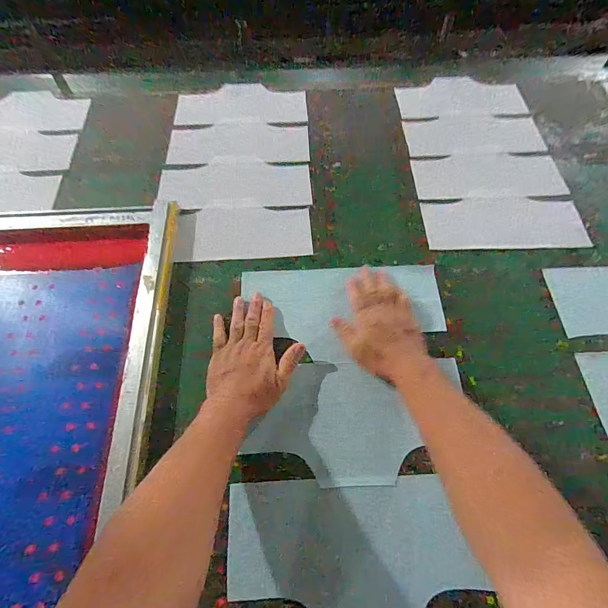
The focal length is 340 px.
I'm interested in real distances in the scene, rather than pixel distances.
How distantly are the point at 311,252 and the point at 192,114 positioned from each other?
46.8 centimetres

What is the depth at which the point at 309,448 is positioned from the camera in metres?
0.467

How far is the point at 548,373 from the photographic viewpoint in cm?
52.5

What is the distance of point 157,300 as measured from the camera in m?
0.544

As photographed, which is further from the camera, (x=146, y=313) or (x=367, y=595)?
(x=146, y=313)

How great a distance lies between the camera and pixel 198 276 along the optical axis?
58.4 centimetres

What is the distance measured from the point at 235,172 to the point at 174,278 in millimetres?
276

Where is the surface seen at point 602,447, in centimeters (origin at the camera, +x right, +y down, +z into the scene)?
(40.7, 19.5, 46.7)

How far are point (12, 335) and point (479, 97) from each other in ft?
3.491

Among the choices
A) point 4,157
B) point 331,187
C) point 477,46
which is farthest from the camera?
point 477,46

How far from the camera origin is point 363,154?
28.41 inches

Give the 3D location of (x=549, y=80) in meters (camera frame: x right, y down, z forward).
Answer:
(0.625, -0.570, 0.872)

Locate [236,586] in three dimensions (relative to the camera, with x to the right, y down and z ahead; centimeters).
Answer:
(-7.9, 33.0, 40.0)

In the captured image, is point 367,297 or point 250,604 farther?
point 367,297

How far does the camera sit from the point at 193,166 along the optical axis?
2.318 ft

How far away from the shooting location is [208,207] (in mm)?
651

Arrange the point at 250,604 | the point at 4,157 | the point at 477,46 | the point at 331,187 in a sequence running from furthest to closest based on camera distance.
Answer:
1. the point at 477,46
2. the point at 4,157
3. the point at 331,187
4. the point at 250,604

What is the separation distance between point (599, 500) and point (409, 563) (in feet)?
0.890

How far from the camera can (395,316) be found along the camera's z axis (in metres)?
0.530

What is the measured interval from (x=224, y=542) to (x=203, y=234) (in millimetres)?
476

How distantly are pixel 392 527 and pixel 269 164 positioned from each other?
0.667 metres

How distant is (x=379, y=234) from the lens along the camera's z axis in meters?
0.627

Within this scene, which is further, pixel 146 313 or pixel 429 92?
pixel 429 92
